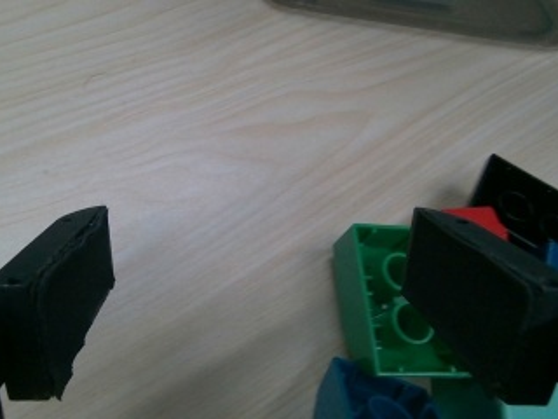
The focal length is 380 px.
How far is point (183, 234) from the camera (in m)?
0.146
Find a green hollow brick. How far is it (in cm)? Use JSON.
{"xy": [394, 346], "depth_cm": 11.4}
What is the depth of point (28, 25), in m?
0.188
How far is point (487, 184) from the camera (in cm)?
14.5
